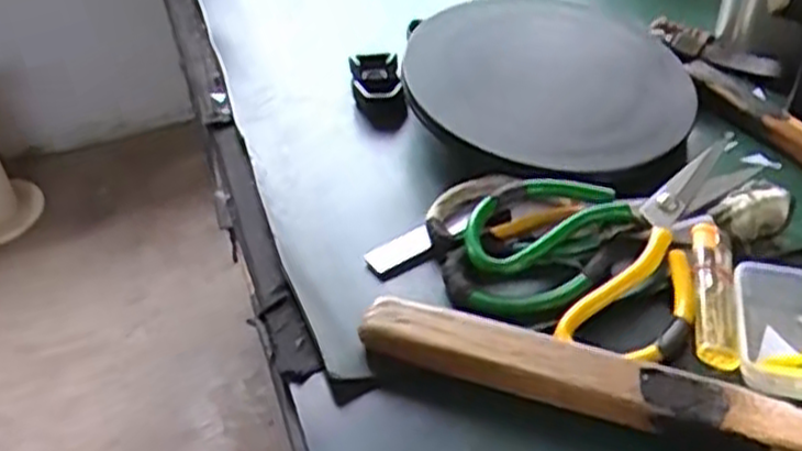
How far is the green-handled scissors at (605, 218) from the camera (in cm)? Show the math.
Edges: (456, 303), (725, 142)
True span across the view ≈ 18.2 cm
Span in pixels = √((725 - 456)² + (303 - 142)²) = 313 px
Focal length ≈ 830 px
Depth = focal length × true span / span in pixels = 830 × 18.2 / 313 = 48.3 cm
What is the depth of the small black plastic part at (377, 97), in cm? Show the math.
Edges: (371, 53), (386, 131)
True span across the view ≈ 5.9 cm
Span in pixels = √((386 - 371)² + (131 - 53)²) = 79 px
Depth = focal length × true span / span in pixels = 830 × 5.9 / 79 = 62.0 cm
